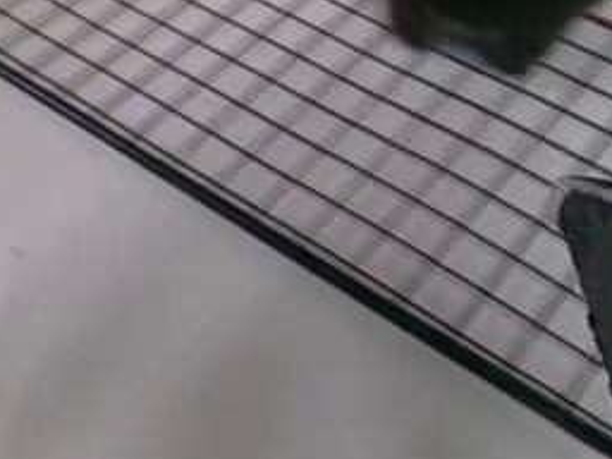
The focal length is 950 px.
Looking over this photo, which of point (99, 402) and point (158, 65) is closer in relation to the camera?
point (99, 402)

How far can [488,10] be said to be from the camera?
26.4 cm

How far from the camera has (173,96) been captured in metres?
0.24

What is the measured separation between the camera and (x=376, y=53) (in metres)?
0.26

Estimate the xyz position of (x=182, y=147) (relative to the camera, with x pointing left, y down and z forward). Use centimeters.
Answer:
(3.0, -2.0, 23.1)

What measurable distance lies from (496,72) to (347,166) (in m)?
0.05

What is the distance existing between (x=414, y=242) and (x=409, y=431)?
0.05 meters

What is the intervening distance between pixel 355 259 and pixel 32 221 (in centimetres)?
7.3

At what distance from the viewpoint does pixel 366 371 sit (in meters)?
0.20

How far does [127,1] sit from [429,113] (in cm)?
9.1

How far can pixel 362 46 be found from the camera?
0.853 ft

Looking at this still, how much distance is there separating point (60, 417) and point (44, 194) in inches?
2.29

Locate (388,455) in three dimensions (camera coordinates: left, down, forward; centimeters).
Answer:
(-1.5, 4.2, 18.6)

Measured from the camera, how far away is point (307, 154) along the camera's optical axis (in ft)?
0.77

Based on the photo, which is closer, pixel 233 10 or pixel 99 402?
pixel 99 402

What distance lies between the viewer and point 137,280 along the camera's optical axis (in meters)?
0.20

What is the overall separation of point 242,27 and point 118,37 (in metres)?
0.04

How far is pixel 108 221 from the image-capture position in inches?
8.42

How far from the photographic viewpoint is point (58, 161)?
224 millimetres

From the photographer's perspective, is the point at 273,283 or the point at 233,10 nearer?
the point at 273,283

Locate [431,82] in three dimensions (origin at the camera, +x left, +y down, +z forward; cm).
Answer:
(-3.2, -3.8, 25.4)
